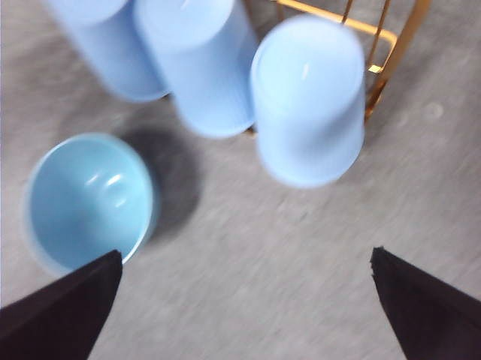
1. To get my fingers lined up with the light-blue ribbed cup @ (308,65), which way and how far do I move sideways? Answer in centimetres.
Looks like 3.0 cm to the right.
2. To aim straight at the light-blue ribbed cup @ (308,65), how far up or down in the end effector's frame should the gripper travel? Answer in centimetres.
Jog 6.4 cm up.
3. Compute the distance between the fingertips and the teal bowl @ (94,202). Answer in centimetres.
Something like 25.9 cm.
4. How far to go forward till I'm level with the light-blue ribbed cup @ (308,65)? Answer in centimetres.
Around 7.1 cm forward.
